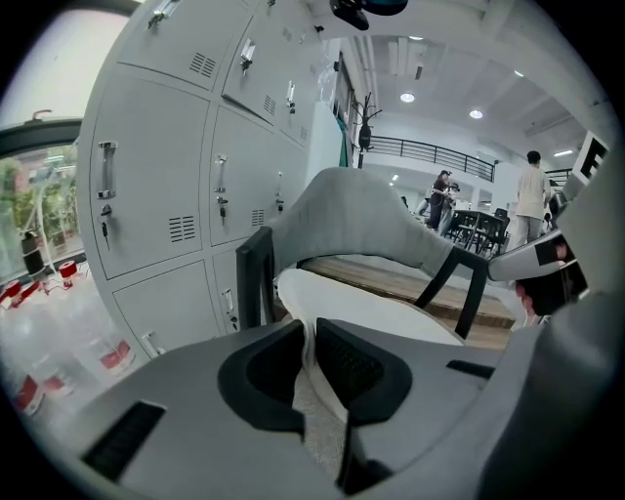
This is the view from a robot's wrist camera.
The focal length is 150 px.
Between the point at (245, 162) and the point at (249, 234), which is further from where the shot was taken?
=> the point at (249, 234)
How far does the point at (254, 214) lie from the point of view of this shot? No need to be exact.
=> 54 cm
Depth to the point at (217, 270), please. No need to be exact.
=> 43 cm
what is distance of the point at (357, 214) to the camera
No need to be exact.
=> 44 cm
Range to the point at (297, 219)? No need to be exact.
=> 33 cm
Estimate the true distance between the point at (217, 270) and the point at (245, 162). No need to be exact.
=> 37 cm
